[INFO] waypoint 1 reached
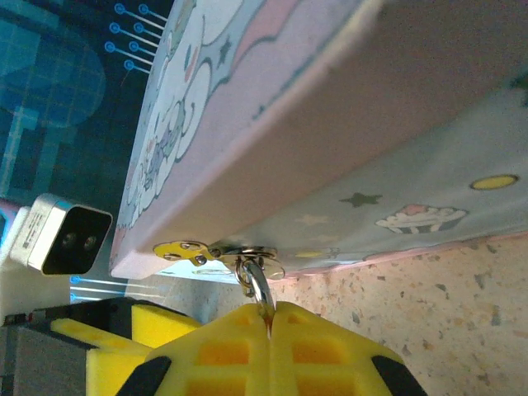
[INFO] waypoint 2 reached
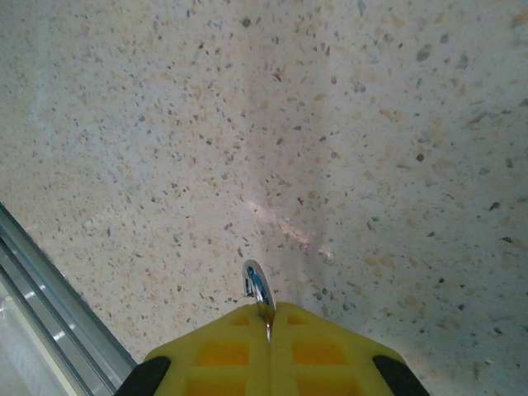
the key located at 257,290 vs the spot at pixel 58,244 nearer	the key located at 257,290
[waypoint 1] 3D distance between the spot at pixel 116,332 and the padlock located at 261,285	6.8in
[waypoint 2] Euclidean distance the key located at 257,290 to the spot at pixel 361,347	1.3in
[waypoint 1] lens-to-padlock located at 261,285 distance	3.5in
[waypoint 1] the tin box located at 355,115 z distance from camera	1.4in
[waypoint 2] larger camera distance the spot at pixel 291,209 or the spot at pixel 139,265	the spot at pixel 139,265
